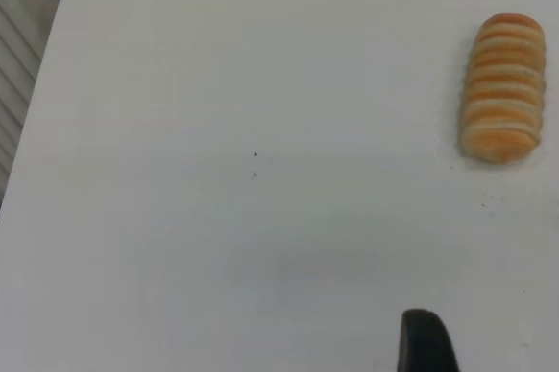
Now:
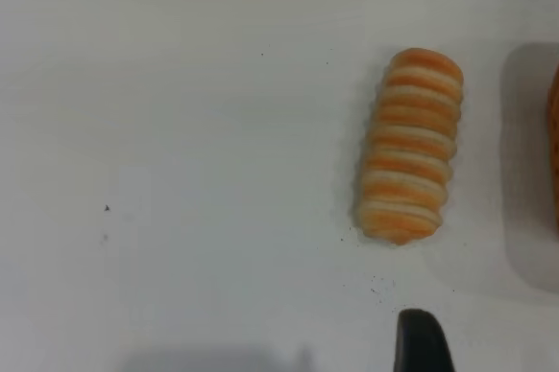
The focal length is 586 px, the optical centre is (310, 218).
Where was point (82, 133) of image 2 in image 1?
[234, 104]
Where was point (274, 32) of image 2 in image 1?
[378, 22]
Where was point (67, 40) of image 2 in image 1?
[221, 43]
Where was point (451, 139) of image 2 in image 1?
[540, 74]
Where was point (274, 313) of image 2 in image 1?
[397, 226]
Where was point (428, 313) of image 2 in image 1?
[538, 221]
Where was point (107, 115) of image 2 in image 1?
[252, 90]
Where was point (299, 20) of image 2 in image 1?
[398, 13]
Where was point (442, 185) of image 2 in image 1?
[537, 107]
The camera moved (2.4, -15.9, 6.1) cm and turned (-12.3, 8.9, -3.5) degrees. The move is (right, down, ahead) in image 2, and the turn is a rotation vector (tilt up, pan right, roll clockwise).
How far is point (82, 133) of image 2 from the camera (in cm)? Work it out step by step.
In image 1: (234, 104)
Lens distortion: small
Corrected for the turn = (234, 104) rotated by (12.3, -8.9, 3.5) degrees = (142, -49)
Disparity in y = -49 - 133 = -182 px
Pixels from centre = -49 - 218 = -267 px
Depth = (focal length * move down - pixels from centre * move ahead) / disparity = (586 * (-15.9) - (-267) * 6.1) / (-182) = (-9317.4 - (-1628.7)) / (-182) = -7688.7 / (-182) = 42.2 cm
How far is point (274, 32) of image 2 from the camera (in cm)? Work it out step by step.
In image 1: (378, 22)
Lens distortion: small
Corrected for the turn = (378, 22) rotated by (12.3, -8.9, 3.5) degrees = (306, -127)
Disparity in y = -127 - 32 = -159 px
Pixels from centre = -127 - 218 = -345 px
Depth = (focal length * move down - pixels from centre * move ahead) / disparity = (586 * (-15.9) - (-345) * 6.1) / (-159) = (-9317.4 - (-2104.5)) / (-159) = -7212.9 / (-159) = 45.4 cm
